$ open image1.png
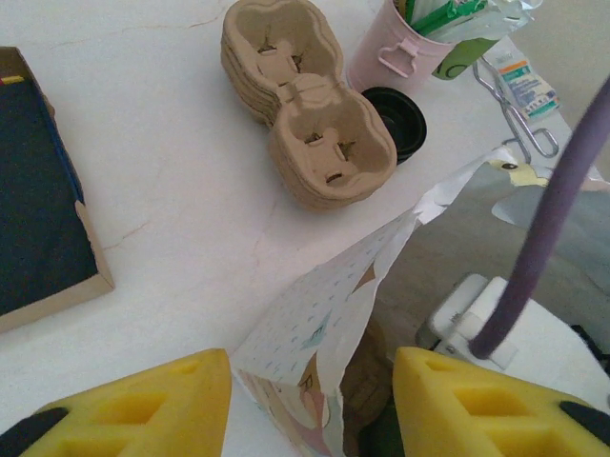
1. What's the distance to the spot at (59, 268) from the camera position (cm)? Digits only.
29.4
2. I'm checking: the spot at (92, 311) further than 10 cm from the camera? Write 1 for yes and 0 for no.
1
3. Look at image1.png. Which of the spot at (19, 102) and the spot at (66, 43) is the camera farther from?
spot at (66, 43)
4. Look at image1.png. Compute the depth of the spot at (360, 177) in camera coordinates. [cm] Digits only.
33.9
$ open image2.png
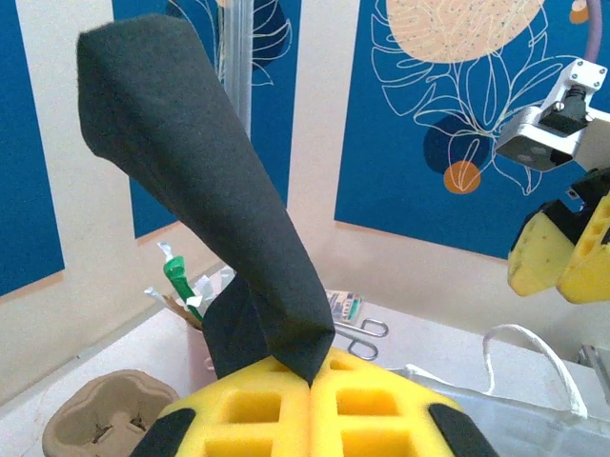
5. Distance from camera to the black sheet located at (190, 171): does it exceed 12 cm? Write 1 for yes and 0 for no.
0
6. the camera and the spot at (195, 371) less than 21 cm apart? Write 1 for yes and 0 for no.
0
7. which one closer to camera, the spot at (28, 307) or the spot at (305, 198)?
spot at (28, 307)
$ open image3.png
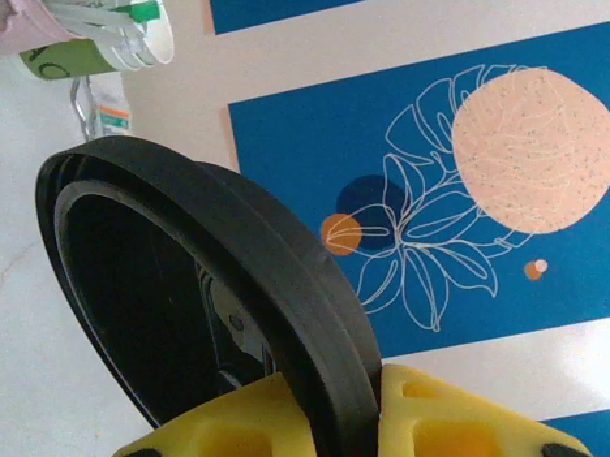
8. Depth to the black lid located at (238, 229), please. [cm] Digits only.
7.2
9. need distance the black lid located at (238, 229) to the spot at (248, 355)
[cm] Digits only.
6.0
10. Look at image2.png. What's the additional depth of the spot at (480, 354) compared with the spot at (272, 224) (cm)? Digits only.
55.1
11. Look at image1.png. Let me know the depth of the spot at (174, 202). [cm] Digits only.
35.7
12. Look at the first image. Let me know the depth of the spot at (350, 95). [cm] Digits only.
36.1
